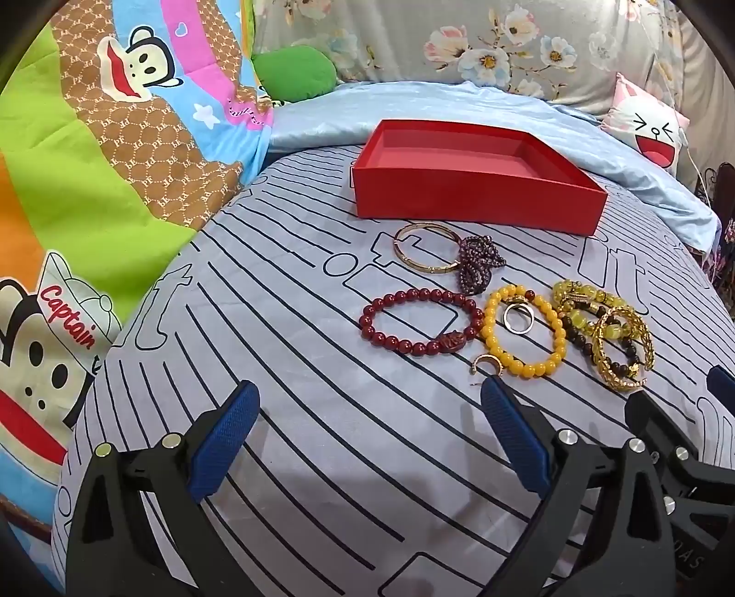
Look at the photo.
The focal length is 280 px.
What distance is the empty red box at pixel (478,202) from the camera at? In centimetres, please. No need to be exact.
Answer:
Approx. 22 centimetres
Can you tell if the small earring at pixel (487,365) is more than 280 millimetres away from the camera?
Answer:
No
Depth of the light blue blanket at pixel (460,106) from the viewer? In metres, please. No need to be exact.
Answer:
Approx. 0.55 metres
